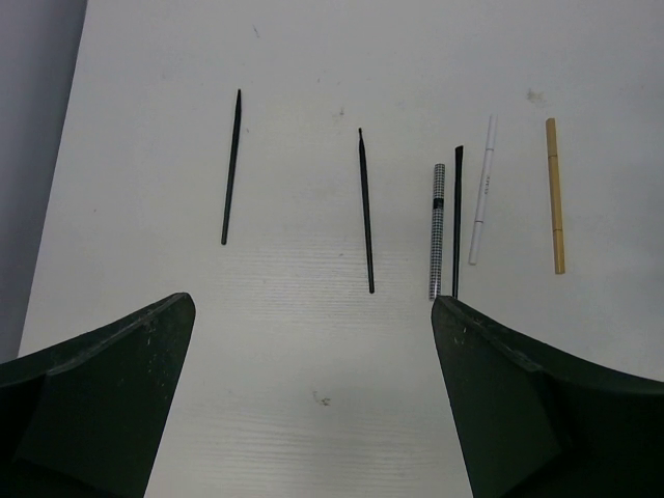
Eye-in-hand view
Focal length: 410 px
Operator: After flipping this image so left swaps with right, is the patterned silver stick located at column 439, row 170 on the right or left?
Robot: left
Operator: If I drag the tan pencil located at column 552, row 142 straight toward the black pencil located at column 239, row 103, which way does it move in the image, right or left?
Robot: left
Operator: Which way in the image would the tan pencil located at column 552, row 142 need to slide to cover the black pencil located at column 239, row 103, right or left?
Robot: left
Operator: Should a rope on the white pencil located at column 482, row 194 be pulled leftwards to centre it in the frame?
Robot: yes
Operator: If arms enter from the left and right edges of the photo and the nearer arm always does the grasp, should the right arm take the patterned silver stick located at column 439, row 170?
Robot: yes
